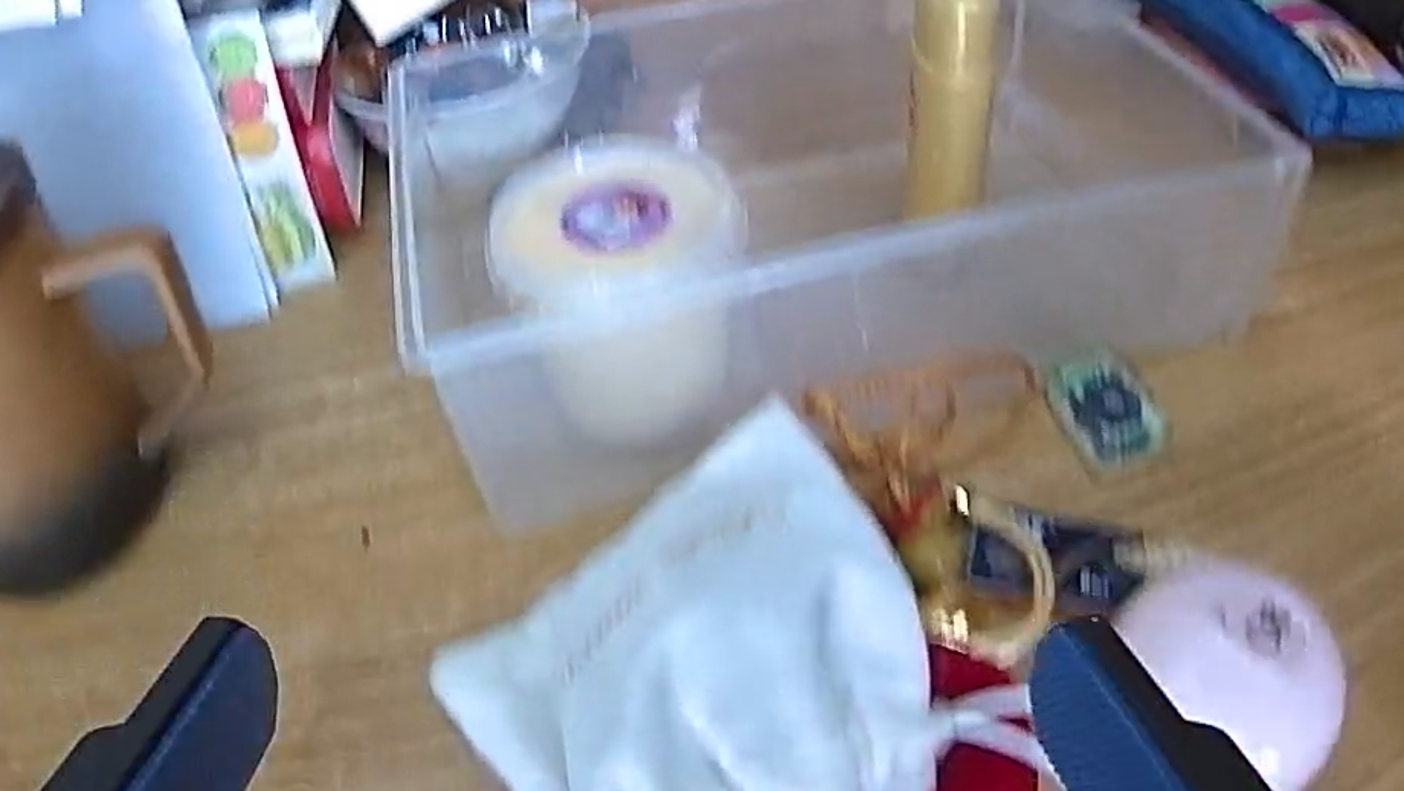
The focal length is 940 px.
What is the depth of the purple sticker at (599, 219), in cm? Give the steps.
True size ≈ 2.9 cm
Endpoints: (560, 219), (670, 219)
Size in the image = 670 − 560 = 110 px
Depth = focal length × true size ÷ size in the image = 940 × 2.9 ÷ 110 = 24.8 cm
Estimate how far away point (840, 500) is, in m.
0.189
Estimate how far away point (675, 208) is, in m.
0.242
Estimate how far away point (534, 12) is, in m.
0.361
